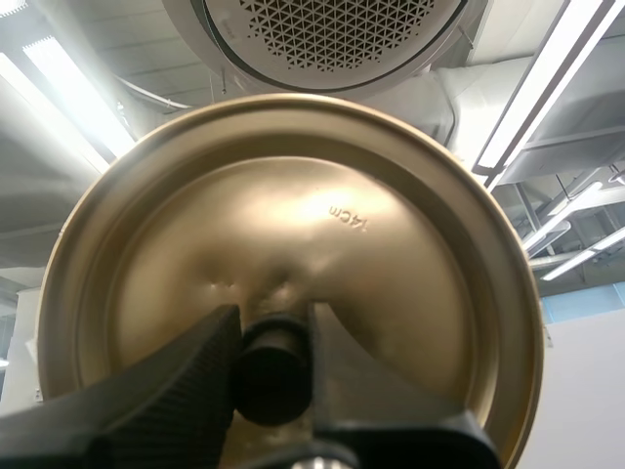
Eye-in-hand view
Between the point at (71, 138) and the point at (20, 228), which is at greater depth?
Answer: The point at (20, 228).
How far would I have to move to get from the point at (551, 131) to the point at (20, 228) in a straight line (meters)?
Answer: 3.21 m.
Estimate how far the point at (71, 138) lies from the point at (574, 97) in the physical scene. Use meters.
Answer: 2.36 m.
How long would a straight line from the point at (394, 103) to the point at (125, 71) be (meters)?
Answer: 1.42 m.
